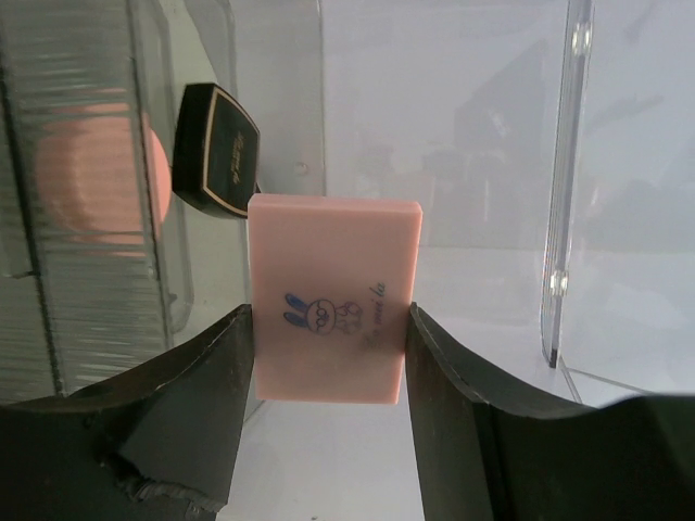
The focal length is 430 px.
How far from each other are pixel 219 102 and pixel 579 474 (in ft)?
0.80

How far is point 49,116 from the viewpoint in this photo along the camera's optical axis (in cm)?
15.0

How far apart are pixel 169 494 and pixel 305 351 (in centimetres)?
7.1

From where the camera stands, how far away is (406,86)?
48.2 centimetres

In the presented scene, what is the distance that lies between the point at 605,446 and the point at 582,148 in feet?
1.73

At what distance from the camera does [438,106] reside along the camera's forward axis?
48.3 cm

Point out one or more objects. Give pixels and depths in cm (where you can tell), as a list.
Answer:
- clear drawer box (456, 141)
- flat pink square (335, 255): 13.1 cm
- round pink compact (104, 179): 14.5 cm
- black compact (216, 152): 23.5 cm

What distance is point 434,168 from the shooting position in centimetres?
52.6

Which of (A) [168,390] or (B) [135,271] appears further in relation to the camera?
(B) [135,271]

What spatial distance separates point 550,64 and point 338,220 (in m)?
0.44

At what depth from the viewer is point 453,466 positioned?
0.08 metres

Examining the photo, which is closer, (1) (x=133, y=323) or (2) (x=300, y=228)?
(2) (x=300, y=228)

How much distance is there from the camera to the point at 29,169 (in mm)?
149

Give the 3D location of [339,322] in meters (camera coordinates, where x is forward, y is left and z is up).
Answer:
(0.140, 0.003, -0.018)

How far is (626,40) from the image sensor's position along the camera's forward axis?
43.7 cm

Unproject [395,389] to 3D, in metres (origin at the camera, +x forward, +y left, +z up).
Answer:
(0.150, -0.017, -0.043)

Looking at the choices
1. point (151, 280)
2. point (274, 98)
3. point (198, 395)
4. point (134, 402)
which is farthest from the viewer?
point (274, 98)

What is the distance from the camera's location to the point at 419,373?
114 mm
